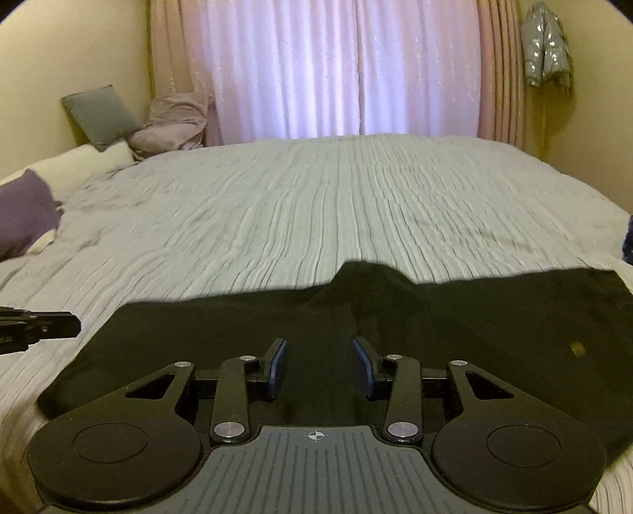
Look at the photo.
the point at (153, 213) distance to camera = 61.7 cm
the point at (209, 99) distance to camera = 161.9 cm
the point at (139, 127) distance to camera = 131.5 cm
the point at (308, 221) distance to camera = 49.7 cm
